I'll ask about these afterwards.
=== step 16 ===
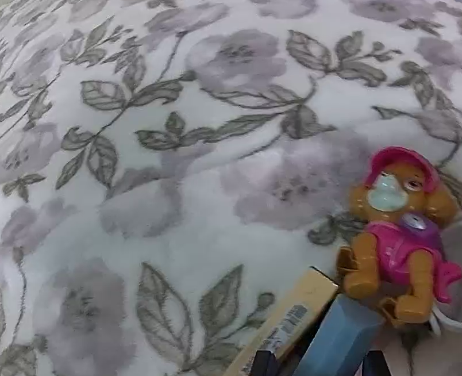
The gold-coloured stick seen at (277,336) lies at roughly 122 millimetres from the camera.
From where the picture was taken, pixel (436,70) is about 203 millimetres away.
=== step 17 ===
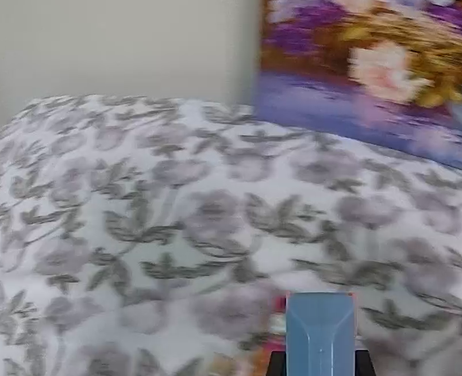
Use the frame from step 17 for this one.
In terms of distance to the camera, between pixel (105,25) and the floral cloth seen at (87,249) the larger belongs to pixel (105,25).
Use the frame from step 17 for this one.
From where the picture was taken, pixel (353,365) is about 79 millimetres away.
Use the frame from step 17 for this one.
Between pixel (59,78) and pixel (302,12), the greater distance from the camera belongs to pixel (59,78).
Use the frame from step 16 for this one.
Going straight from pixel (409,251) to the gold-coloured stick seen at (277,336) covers 59 millimetres.
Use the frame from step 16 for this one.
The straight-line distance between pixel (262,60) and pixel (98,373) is 208 millimetres.
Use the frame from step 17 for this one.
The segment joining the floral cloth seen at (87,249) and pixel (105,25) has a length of 370 millimetres.
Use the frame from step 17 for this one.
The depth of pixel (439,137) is 362 millimetres.
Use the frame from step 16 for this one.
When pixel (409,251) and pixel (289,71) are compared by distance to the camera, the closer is pixel (409,251).
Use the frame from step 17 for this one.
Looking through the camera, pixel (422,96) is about 348 millimetres away.
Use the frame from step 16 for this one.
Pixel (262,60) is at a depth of 228 millimetres.
